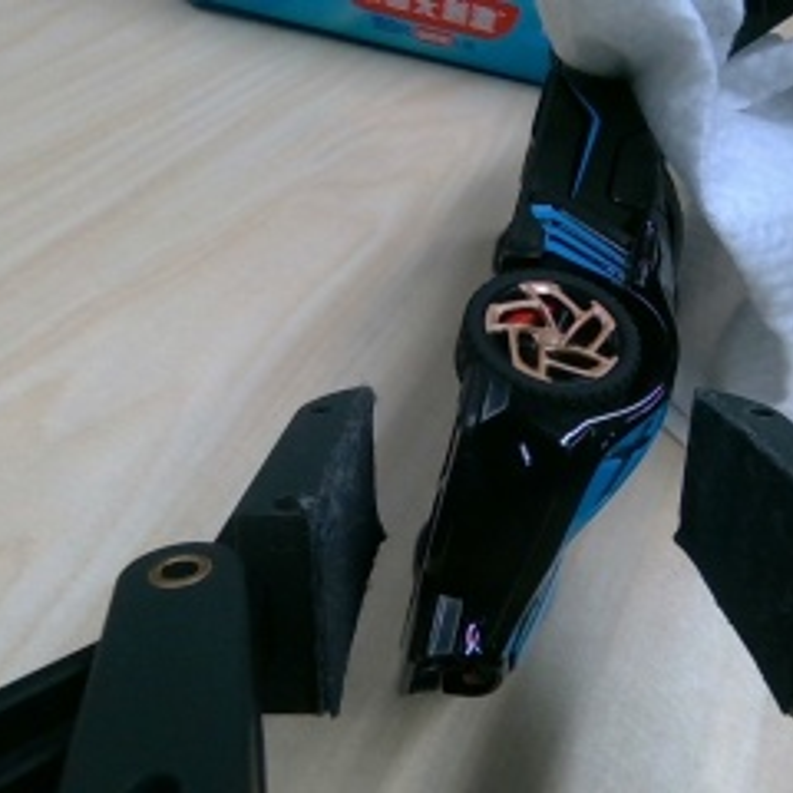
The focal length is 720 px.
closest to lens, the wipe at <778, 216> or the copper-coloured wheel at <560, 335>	the copper-coloured wheel
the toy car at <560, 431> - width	25 millimeters
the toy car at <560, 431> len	91 millimeters
